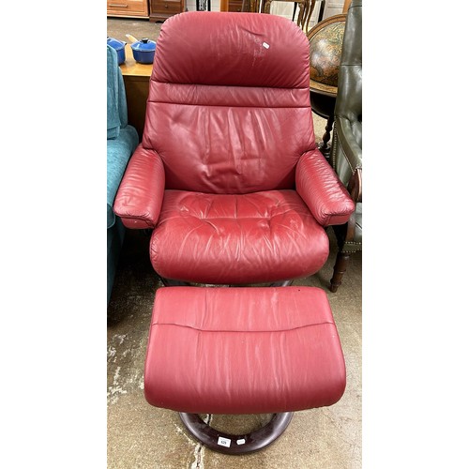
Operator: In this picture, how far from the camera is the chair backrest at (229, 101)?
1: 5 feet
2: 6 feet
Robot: 2
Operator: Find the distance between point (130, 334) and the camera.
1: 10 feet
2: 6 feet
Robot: 2
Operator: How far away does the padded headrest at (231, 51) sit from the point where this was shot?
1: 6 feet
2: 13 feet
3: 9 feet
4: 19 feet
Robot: 1
